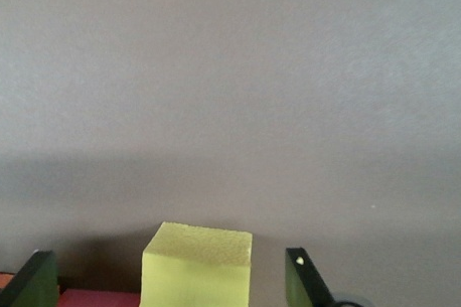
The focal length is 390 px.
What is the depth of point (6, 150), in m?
0.28
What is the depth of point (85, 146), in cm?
27.0
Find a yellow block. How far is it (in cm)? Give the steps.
Pixel: (196, 287)
Opposite edges: (141, 286), (248, 291)
Span in the image = √((248 - 141)² + (291 - 286)²) = 107 px
Physical span ≈ 5.5 cm
Distance = focal length · physical span / span in the image = 390 · 5.5 / 107 = 20.0 cm
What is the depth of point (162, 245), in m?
0.22
